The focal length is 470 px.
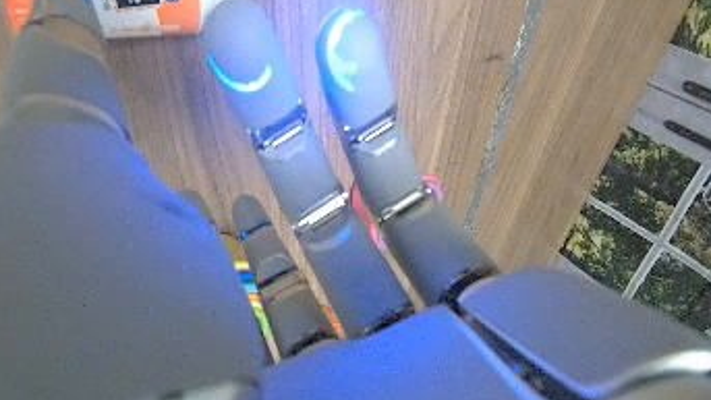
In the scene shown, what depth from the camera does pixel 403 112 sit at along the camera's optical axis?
0.38 meters

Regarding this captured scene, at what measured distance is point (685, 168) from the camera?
61.4 centimetres

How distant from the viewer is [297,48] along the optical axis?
0.954 feet

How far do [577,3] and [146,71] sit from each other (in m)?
0.37

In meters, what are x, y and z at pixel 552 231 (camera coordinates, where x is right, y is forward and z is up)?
(0.286, 0.722, -0.045)

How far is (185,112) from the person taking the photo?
0.27 meters

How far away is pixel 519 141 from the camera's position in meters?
0.51

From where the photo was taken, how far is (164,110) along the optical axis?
26.0cm

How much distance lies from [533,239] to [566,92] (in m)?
0.25

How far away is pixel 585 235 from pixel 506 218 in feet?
0.73

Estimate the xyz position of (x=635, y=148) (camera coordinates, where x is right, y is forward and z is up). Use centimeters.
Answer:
(35.9, 65.4, 6.0)

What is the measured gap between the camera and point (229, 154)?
303 mm

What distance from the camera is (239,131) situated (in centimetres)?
30.0

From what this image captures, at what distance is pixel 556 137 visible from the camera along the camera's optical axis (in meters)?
0.56

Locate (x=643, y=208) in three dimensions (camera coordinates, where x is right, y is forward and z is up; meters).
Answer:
(0.381, 0.671, -0.013)
